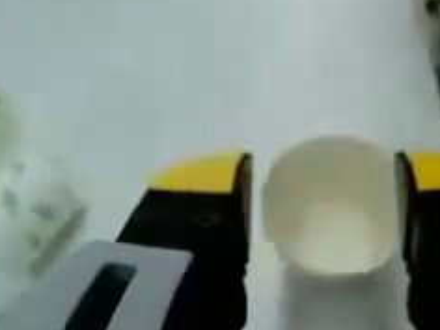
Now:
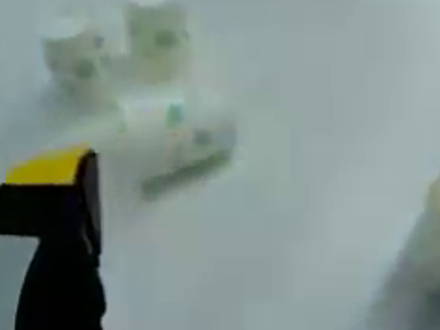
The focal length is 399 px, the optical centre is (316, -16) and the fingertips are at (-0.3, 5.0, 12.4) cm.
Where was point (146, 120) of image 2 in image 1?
out of view
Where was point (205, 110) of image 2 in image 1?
[37, 183]
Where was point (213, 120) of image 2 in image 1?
[47, 190]
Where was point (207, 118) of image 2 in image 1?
[41, 191]
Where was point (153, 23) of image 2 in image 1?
out of view
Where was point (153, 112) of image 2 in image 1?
out of view
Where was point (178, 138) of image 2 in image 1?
[23, 224]
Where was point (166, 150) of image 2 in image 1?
[19, 238]
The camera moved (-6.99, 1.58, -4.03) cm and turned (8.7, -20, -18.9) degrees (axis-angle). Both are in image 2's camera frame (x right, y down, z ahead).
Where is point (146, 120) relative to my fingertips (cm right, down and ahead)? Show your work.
In image 1: out of view, so can't triangulate
Estimated depth ≈ 24.2 cm
Right of the camera ≈ -11.6 cm
Down from the camera ≈ 9.2 cm
Offset = (right, down, depth) - fingertips = (-11.6, 9.2, 24.2) - (-0.3, 5.0, 12.4) = (-11.3, 4.2, 11.8) cm
If I closed now, would that point be between the fingertips? no
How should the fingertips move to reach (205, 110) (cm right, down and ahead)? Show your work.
In image 1: (37, 183)
Lens distortion: too large to triangulate
Estimated depth ≈ 26.8 cm
Right of the camera ≈ -8.0 cm
Down from the camera ≈ 9.0 cm
Offset = (right, down, depth) - fingertips = (-8.0, 9.0, 26.8) - (-0.3, 5.0, 12.4) = (-7.7, 4.0, 14.4) cm
If I closed now, would that point be between the fingertips? no
